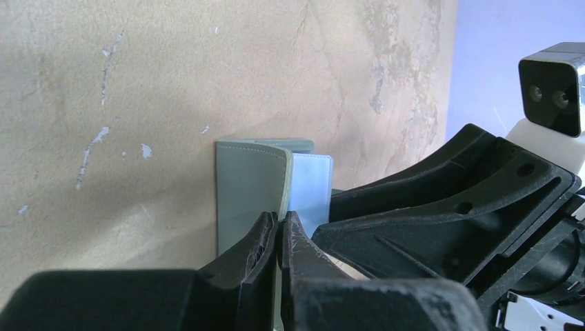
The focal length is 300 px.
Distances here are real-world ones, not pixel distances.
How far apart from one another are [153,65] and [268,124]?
88 millimetres

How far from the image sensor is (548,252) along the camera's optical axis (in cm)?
14.4

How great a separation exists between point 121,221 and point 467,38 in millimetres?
681

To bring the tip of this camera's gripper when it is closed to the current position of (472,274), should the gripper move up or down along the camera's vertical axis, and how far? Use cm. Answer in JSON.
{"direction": "down", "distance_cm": 2.9}

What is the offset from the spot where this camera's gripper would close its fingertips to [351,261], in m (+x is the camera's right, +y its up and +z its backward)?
(0.039, -0.028, -0.021)

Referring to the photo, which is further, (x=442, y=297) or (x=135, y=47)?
(x=135, y=47)

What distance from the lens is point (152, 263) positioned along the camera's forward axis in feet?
0.533

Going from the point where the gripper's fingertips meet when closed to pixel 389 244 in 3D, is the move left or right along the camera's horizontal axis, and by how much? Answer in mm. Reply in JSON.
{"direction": "right", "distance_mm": 58}

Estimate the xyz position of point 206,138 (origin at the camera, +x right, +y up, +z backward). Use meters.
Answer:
(-0.054, 0.018, -0.178)

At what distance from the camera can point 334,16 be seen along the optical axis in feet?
0.856

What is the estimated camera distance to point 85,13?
12.4 centimetres

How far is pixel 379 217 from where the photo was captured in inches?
6.33

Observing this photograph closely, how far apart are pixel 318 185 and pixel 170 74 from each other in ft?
0.321

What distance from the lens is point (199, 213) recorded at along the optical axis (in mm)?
182

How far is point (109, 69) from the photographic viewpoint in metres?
0.133

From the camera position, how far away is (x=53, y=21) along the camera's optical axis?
11.6cm

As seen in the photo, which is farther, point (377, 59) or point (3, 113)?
point (377, 59)

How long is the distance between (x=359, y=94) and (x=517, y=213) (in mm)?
205

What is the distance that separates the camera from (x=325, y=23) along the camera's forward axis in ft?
0.827

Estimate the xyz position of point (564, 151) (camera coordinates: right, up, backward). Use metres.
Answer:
(0.145, 0.009, -0.159)

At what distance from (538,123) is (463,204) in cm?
8.4

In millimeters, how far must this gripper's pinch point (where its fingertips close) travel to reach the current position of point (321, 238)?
31

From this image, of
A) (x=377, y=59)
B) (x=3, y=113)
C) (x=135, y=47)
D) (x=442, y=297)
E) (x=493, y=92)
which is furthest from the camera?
(x=493, y=92)

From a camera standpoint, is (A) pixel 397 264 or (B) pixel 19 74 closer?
(B) pixel 19 74

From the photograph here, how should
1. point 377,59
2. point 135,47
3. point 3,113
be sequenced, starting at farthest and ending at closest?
point 377,59 > point 135,47 > point 3,113

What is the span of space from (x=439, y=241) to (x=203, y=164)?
0.140m

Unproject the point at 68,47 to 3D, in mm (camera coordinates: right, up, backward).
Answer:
(-94, 50, -121)
